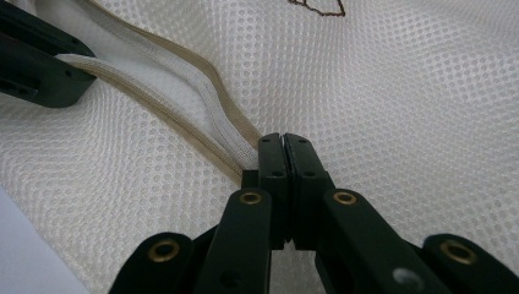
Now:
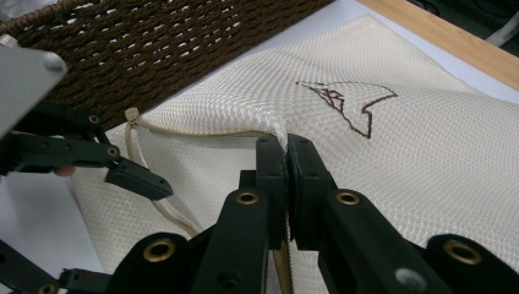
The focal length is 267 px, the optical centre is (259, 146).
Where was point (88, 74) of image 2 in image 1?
out of view
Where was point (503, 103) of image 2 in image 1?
out of view
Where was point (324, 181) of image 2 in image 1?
on the gripper
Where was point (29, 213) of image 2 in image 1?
out of view
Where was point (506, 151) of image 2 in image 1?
out of view
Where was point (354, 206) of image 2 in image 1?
on the gripper
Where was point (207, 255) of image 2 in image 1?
on the gripper
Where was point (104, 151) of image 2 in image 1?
moved
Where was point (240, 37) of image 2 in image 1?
out of view
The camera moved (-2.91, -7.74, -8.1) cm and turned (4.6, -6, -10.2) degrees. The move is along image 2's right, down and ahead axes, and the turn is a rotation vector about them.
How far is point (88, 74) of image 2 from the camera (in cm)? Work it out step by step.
Same point in image 1: out of view, so can't triangulate
Depth ≈ 20.6 cm
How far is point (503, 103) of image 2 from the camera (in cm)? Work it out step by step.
Same point in image 1: out of view, so can't triangulate
Depth ≈ 24.7 cm
